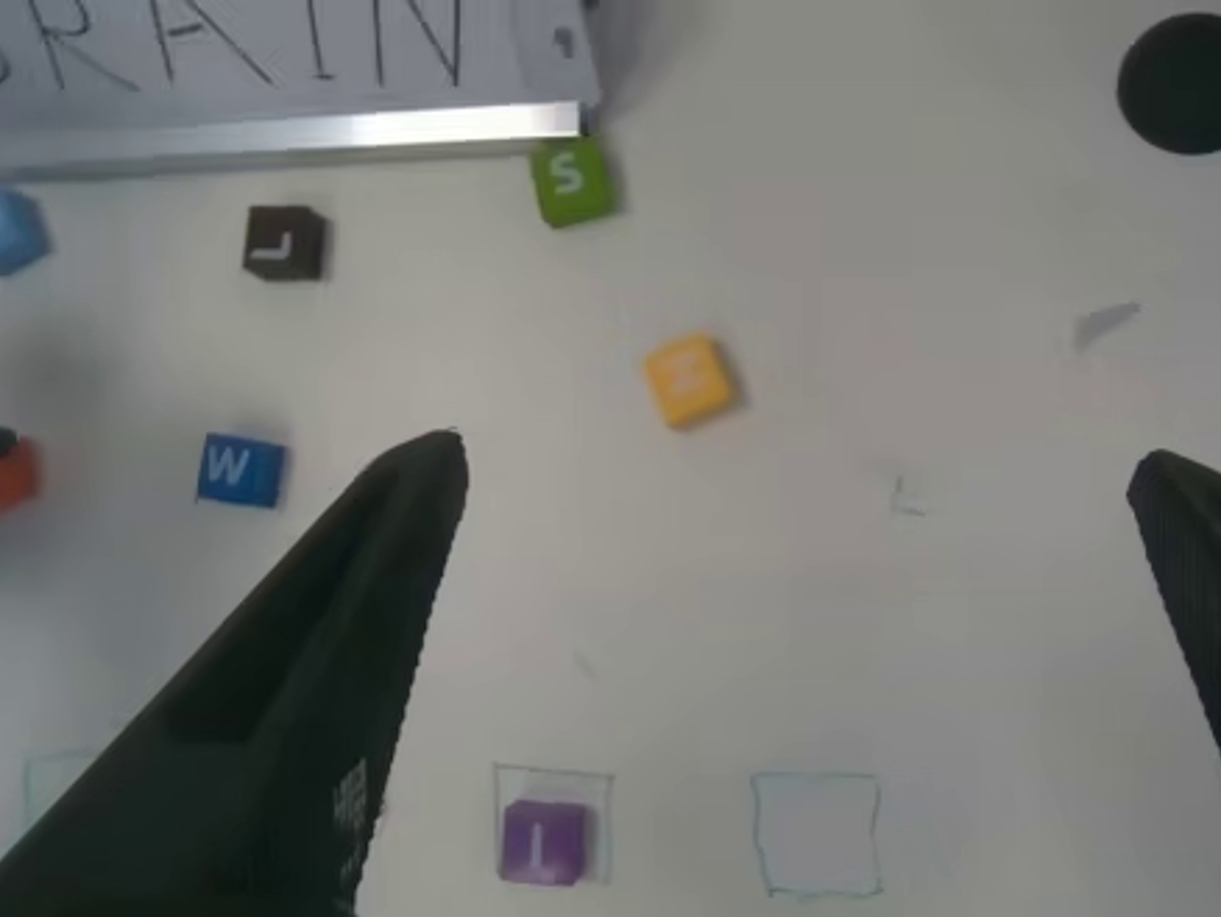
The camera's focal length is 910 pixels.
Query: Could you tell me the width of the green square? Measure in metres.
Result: 0.031 m.
